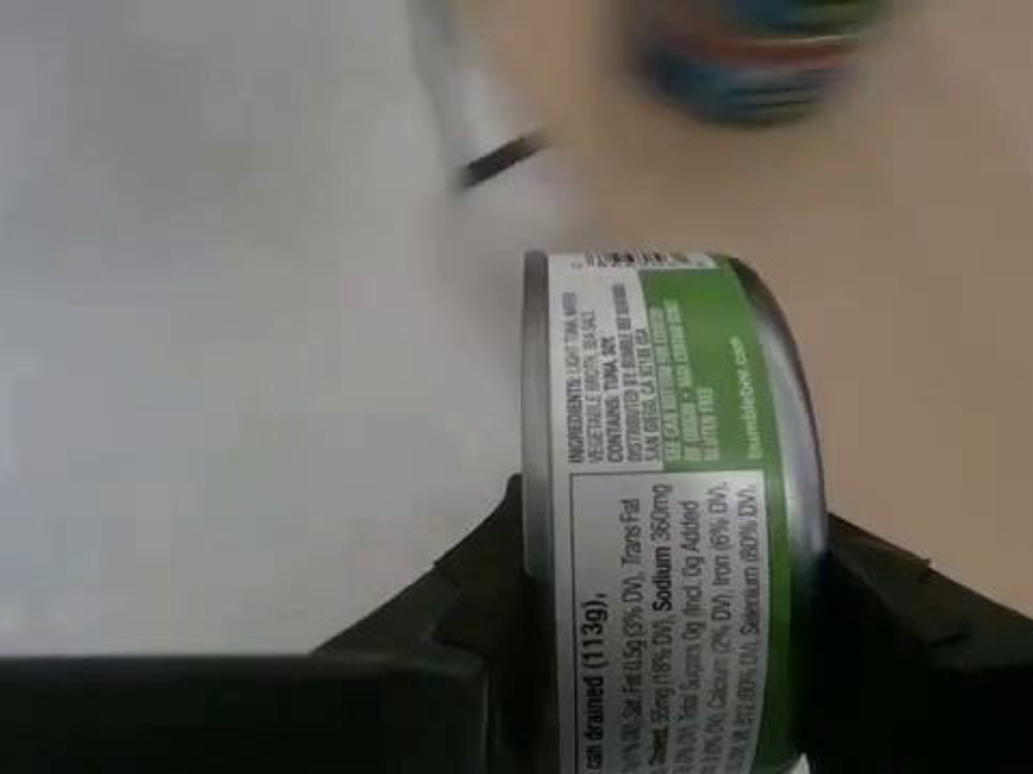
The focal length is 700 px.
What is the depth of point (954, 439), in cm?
18.9
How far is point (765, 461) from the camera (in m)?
0.07
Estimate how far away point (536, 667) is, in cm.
7.3
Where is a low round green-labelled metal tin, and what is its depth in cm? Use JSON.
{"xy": [715, 297], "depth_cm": 8.5}
